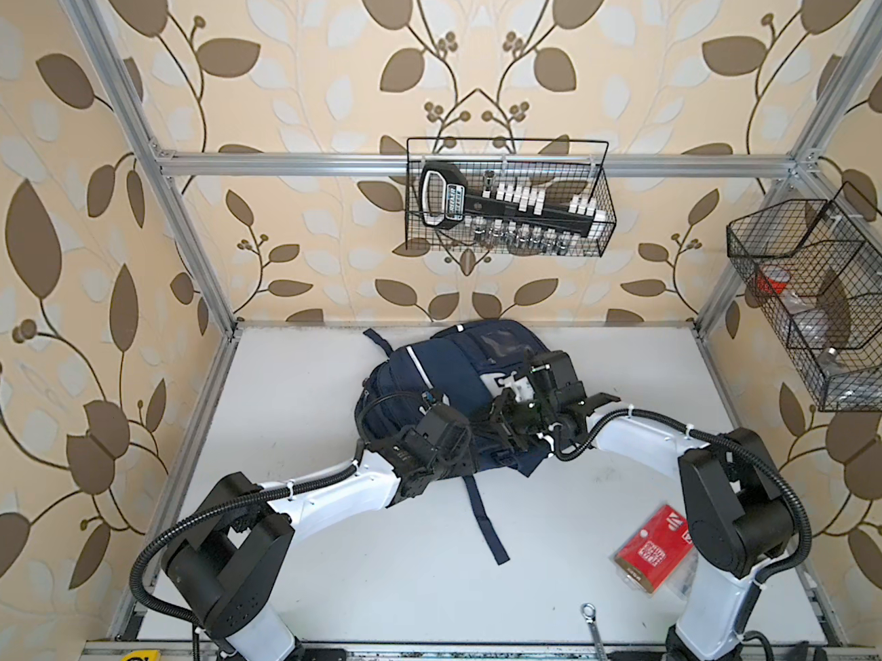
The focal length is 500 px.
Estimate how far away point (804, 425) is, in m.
0.937
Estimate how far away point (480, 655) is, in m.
0.782
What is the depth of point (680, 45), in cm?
79.7
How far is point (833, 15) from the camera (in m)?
0.770
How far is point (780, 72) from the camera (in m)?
0.828
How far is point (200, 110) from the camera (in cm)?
88.3
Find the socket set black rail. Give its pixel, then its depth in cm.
(444, 201), 88.1 cm
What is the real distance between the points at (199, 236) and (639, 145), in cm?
91.5
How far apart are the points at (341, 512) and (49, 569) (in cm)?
49.1
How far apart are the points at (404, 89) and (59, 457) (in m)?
0.797
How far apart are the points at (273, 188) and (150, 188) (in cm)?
22.6
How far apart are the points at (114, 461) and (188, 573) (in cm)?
50.6
